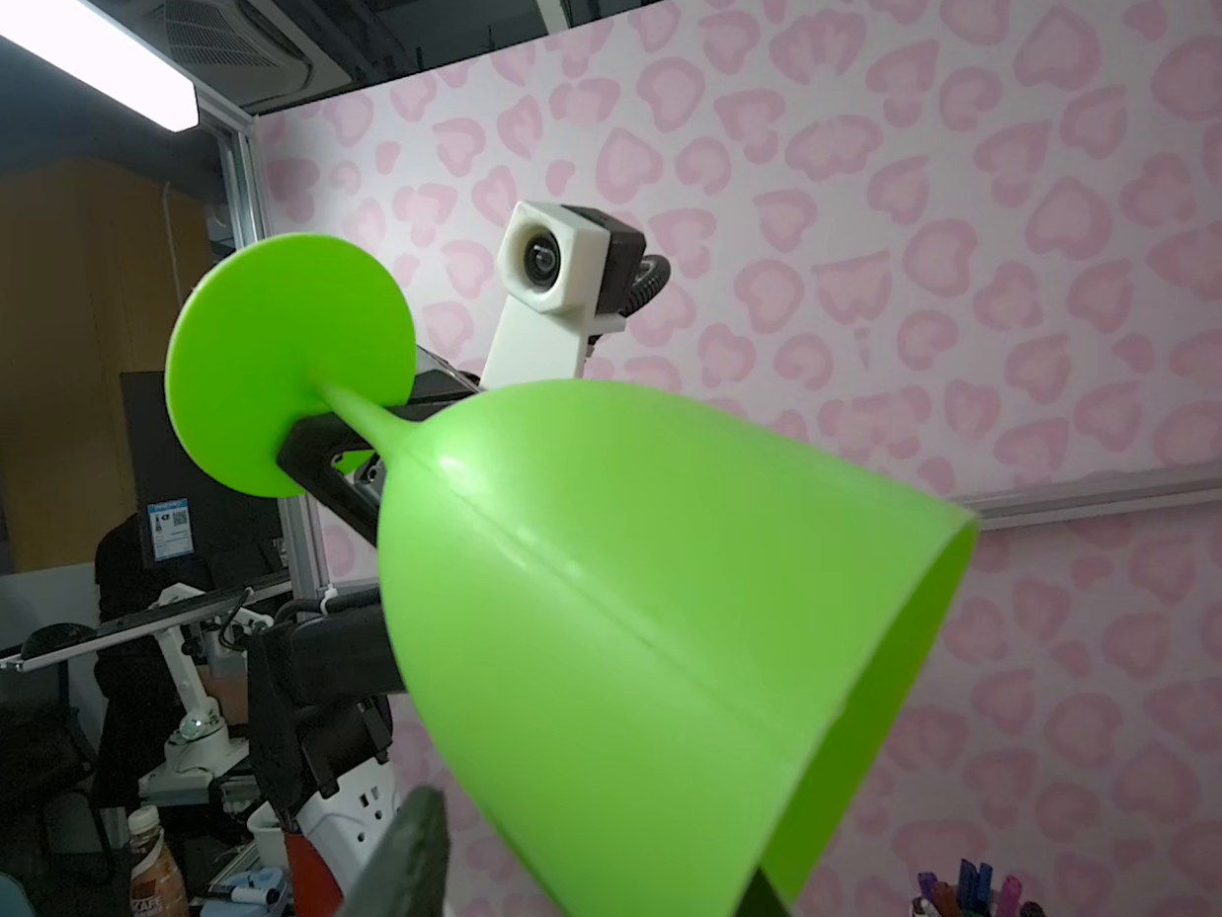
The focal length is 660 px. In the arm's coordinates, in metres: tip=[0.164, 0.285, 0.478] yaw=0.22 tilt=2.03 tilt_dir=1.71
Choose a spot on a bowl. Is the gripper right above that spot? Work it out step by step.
Bowl: at (637, 625)
Spot straight below the gripper: (552, 852)
Gap right in the picture ≈ 0.015 m
Gap up in the picture ≈ -0.015 m, after correcting for the viewing angle (in raw pixels, the point is above the landing spot)
Picture right, in the arm's axes = (cos(yaw), sin(yaw)) = (cos(0.22), sin(0.22)) = (0.976, 0.218)
Picture up, in the arm's axes = (-sin(yaw), cos(yaw)) = (-0.218, 0.976)
Move = gap right · picture right + gap up · picture up = 0.015 · (0.976, 0.218) + (-0.015) · (-0.218, 0.976) = (0.018, -0.011) m
Target = tip + move = (0.164, 0.285) + (0.018, -0.011) = (0.182, 0.274) m
Distance to move = √(0.018² + (-0.011)²) = 0.021 m
Lined up (within 0.02 m)? 0.021 ≥ 0.02, so no
